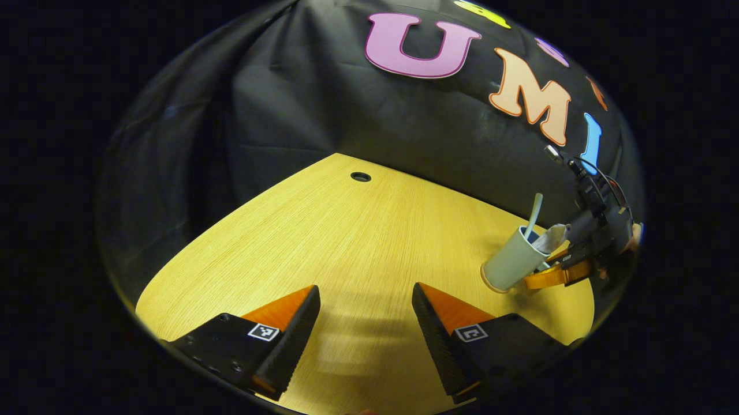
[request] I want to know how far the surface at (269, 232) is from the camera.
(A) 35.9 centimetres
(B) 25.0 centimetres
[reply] B
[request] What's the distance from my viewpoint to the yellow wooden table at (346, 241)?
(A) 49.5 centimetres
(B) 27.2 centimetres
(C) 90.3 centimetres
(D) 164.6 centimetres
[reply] B
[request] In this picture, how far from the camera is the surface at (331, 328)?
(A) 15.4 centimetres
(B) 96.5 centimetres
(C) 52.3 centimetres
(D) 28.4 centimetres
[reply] A
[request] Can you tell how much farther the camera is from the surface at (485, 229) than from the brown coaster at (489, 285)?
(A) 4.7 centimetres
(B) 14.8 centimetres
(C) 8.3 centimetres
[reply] B
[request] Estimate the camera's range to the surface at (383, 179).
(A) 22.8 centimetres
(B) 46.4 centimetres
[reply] B
